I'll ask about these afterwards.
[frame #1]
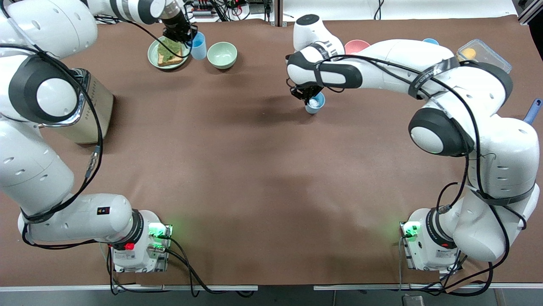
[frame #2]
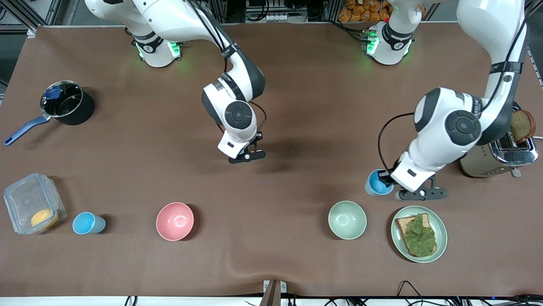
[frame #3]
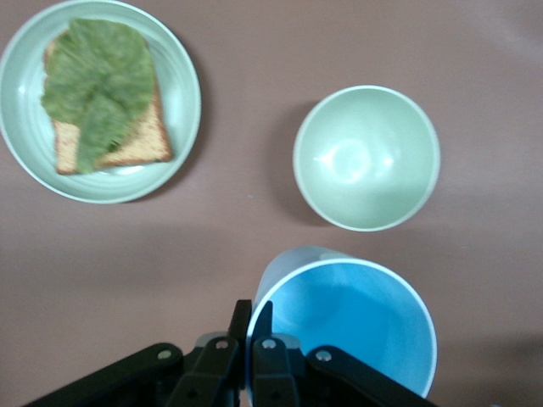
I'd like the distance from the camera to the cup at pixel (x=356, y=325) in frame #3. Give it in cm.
17.7
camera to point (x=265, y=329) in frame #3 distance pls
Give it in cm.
13.4
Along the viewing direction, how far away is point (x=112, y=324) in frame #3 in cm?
36.3
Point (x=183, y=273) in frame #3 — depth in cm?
36.2
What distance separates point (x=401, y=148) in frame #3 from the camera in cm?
33.4
